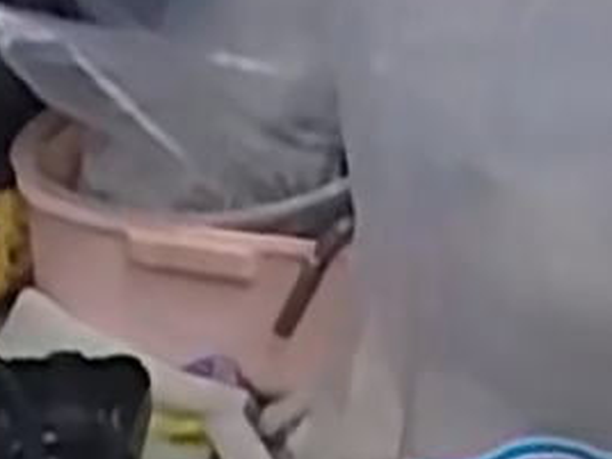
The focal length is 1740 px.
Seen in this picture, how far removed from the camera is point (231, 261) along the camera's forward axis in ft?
1.63

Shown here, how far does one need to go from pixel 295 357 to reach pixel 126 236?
6.6 centimetres

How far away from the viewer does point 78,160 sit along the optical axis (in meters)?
0.54

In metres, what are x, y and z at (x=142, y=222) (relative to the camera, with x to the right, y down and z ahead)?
(-0.050, -0.002, 0.529)

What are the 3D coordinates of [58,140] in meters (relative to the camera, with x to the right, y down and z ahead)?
(-0.078, -0.028, 0.543)

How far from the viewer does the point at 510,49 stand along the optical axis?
0.55 metres

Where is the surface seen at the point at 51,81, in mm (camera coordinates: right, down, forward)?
(-79, -46, 535)

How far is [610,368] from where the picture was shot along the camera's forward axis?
416 millimetres

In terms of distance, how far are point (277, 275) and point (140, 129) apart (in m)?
0.06

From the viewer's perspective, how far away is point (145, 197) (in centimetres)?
52.0

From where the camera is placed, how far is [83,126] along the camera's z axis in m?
0.53

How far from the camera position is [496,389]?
0.45 m

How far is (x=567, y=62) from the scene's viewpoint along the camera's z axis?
0.55 m

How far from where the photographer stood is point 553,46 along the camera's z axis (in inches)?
21.34
